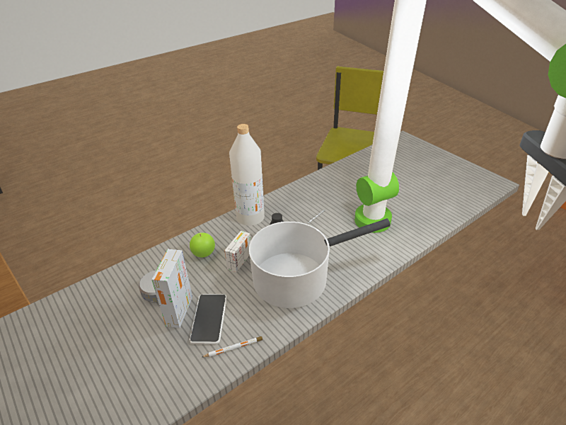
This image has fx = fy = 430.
Question: How far into the scene is the spot at pixel (437, 188), counting from the camera?
Answer: 1.46 m.

Question: What's the range from the camera to the pot seen at (295, 258)?
Answer: 1.20 m.

Question: what is distance between the spot at pixel (437, 188) and the bottle seen at (247, 178)
Answer: 0.66 m.

Question: The box seen at (172, 287) is how far from the pot seen at (295, 258)?
Answer: 0.37 m.

Question: Does the bottle seen at (247, 178) sit beyond the 3 m mark from the camera? Yes or no?
Answer: No.

Question: Is the phone seen at (208, 319) or is the spot at pixel (252, 203) the farther one from the camera?
Answer: The spot at pixel (252, 203).

Question: Could you check if the box seen at (172, 287) is closer to the camera than 0.6 m? Yes or no?
Answer: No.

